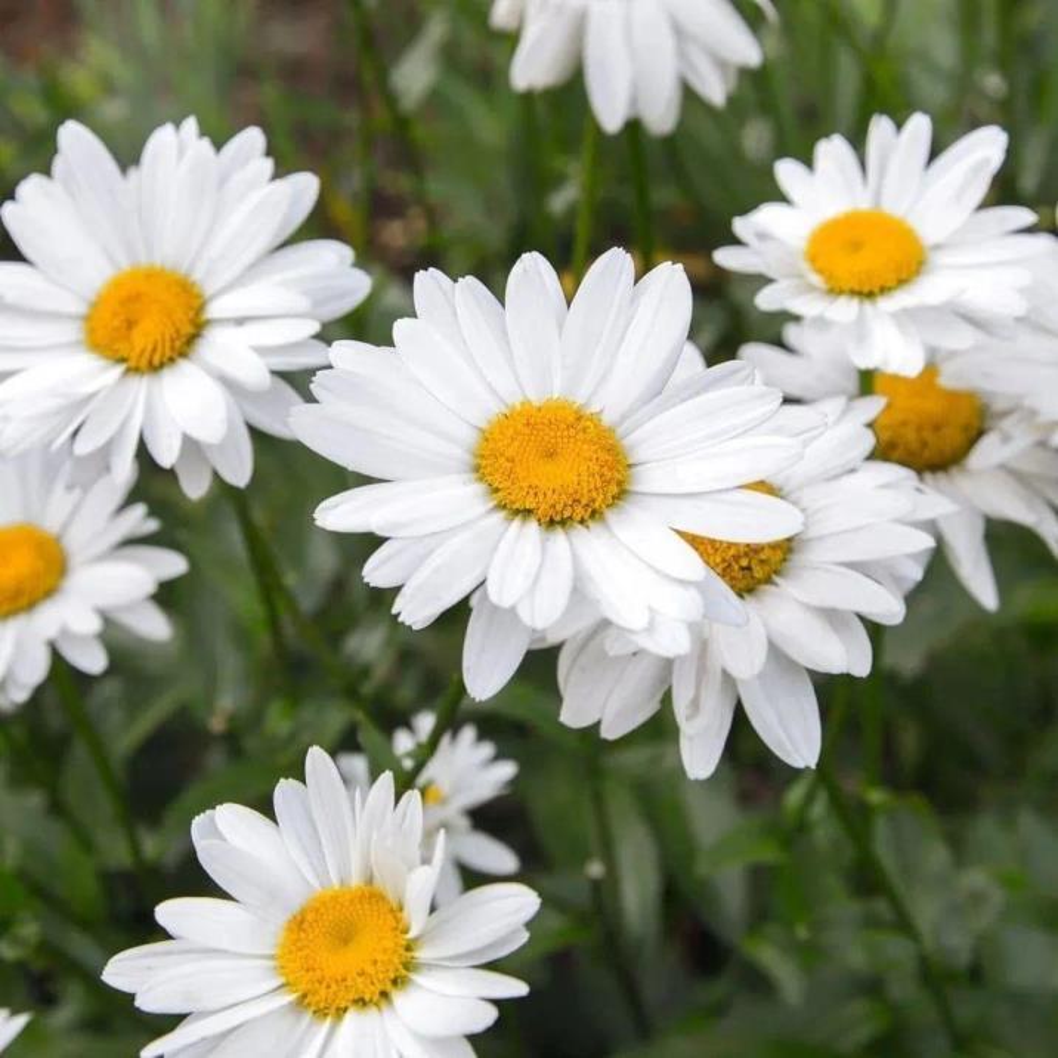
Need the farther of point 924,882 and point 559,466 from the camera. point 924,882
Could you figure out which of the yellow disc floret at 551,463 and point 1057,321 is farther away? point 1057,321
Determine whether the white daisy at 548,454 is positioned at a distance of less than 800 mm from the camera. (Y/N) Y
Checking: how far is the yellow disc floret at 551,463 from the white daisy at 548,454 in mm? 2
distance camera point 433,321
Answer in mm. 348
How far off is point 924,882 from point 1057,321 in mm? 127
